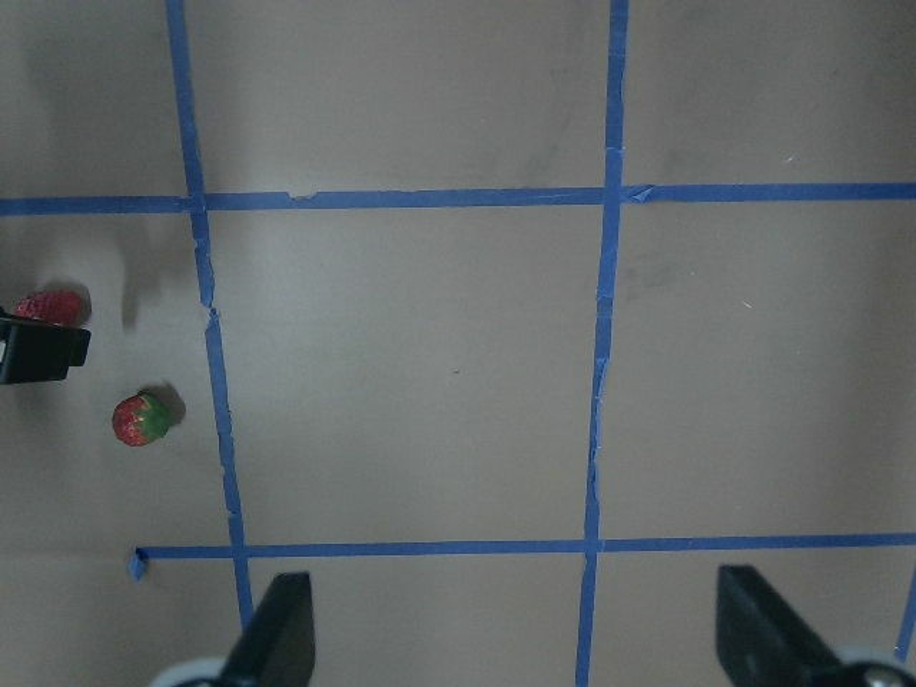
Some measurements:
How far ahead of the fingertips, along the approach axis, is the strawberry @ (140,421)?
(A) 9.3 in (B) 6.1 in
(A) 9.3 in
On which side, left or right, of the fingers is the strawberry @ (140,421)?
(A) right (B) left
(B) left
